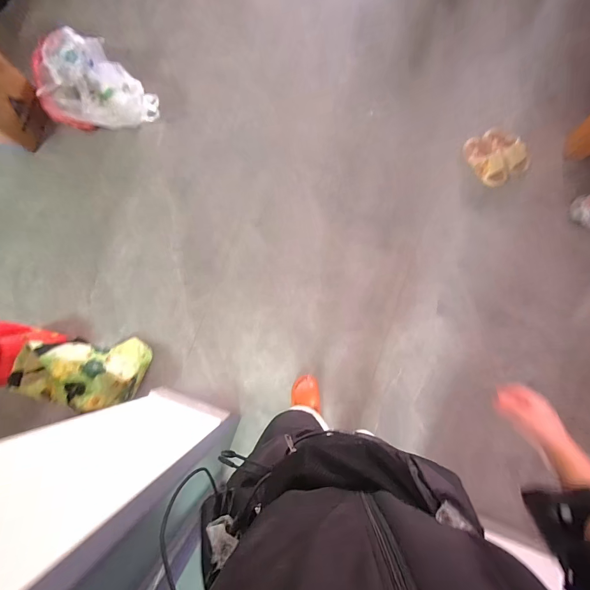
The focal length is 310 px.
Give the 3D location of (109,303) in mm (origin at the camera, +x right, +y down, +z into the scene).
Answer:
(-823, 42, 1343)

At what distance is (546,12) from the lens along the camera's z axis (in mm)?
1462

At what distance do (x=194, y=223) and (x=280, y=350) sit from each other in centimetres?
66.3

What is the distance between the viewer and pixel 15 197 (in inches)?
57.32

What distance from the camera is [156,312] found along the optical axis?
4.253 feet

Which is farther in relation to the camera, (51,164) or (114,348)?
(51,164)

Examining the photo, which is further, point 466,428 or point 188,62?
point 188,62

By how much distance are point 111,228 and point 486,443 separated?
177.9 centimetres

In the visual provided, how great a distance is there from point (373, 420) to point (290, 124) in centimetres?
129.0

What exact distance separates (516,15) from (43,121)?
2225 millimetres

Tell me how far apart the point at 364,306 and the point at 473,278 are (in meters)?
0.451

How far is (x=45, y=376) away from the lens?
3.354ft

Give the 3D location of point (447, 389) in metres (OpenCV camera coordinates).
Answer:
(0.594, 0.374, 1.227)

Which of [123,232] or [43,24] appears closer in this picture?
[123,232]

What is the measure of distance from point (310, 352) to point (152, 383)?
2.113ft

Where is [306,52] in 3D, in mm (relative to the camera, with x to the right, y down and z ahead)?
(50, -1097, 1476)

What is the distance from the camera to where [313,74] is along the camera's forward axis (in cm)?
145.4

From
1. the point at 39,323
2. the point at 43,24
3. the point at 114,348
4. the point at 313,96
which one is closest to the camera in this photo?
the point at 114,348

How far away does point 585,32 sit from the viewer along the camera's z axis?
4.521 feet

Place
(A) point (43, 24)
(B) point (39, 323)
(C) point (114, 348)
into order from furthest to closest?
(A) point (43, 24) → (B) point (39, 323) → (C) point (114, 348)

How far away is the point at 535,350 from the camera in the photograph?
1.252m

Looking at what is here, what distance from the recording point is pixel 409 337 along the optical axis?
1.261 m

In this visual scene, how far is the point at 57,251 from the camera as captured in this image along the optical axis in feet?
4.528
